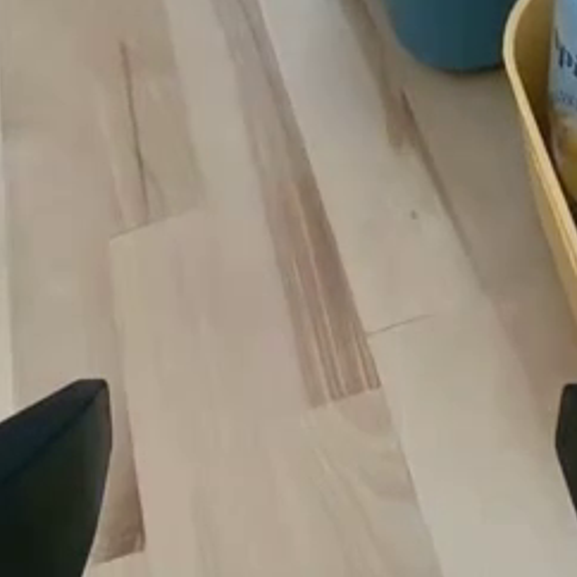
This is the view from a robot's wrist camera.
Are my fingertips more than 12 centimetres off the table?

Yes.

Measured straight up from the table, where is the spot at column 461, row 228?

0.0 centimetres.

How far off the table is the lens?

26.2 centimetres.

